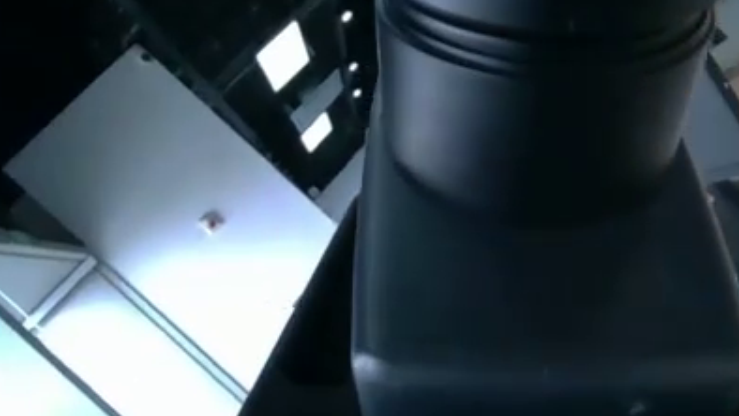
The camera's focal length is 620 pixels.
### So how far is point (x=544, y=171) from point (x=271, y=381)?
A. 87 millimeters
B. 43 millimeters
B.

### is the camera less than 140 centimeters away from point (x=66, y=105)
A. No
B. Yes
A.

